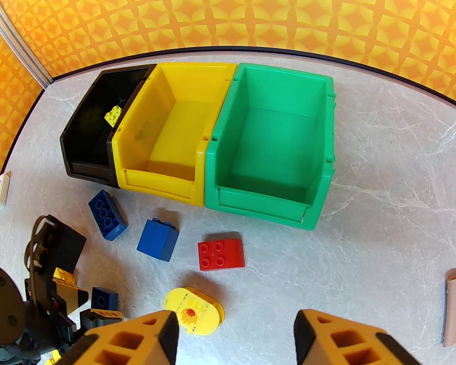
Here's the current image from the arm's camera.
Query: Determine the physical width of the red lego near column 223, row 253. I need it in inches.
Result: Around 1.2 inches, I'd say.
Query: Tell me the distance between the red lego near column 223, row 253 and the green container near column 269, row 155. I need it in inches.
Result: Somewhere around 5.4 inches.
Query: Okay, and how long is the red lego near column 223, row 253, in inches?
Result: About 1.9 inches.
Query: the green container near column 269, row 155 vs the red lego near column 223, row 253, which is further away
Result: Looks like the green container.
